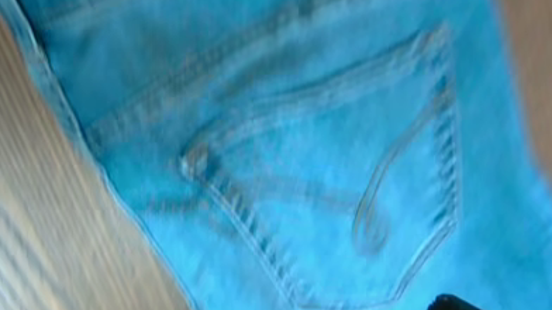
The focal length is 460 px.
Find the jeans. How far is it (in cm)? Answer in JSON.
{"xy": [256, 33], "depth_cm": 23.8}
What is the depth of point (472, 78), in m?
0.26
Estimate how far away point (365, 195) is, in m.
0.27
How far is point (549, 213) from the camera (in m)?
0.29
